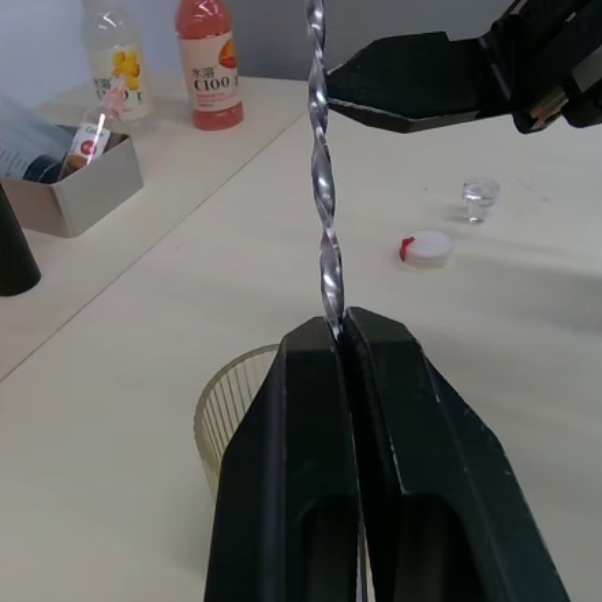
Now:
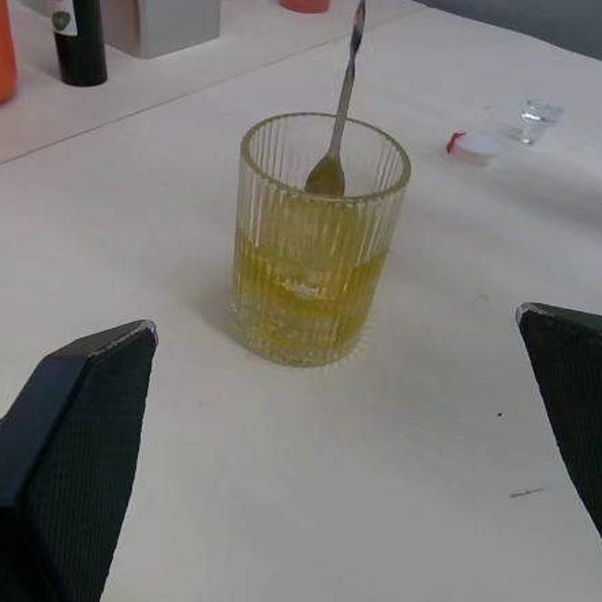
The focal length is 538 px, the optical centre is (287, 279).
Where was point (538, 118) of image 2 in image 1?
[478, 197]
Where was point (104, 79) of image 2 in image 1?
[38, 279]
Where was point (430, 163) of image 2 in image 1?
[389, 278]
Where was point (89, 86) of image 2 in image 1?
[24, 291]
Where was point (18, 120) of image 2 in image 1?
out of view
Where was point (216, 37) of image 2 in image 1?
[141, 186]
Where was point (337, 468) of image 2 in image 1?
out of view
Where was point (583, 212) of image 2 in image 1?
[554, 293]
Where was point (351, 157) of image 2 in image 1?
hidden
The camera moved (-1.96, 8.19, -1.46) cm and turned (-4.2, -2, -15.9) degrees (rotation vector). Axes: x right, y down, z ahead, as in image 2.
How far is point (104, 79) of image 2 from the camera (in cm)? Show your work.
Same point in image 1: (38, 279)
Lens distortion: small
With the camera's turn undone = (38, 279) rotated by (4.2, 2, 15.9) degrees = (73, 175)
Parallax in y = 175 - 79 = 96 px
Pixels from centre = 175 - 279 = -104 px
Depth = (focal length * move down - pixels from centre * move ahead) / parallax = (538 * 8.19 - (-104) * (-1.46)) / 96 = (4406.22 - 151.84) / 96 = 4254.38 / 96 = 44.3 cm
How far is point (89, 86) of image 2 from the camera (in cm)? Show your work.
Same point in image 1: (24, 291)
Lens distortion: small
With the camera's turn undone = (24, 291) rotated by (4.2, 2, 15.9) degrees = (57, 183)
Parallax in y = 183 - 86 = 97 px
Pixels from centre = 183 - 279 = -96 px
Depth = (focal length * move down - pixels from centre * move ahead) / parallax = (538 * 8.19 - (-96) * (-1.46)) / 97 = (4406.22 - 140.16) / 97 = 4266.06 / 97 = 44.0 cm
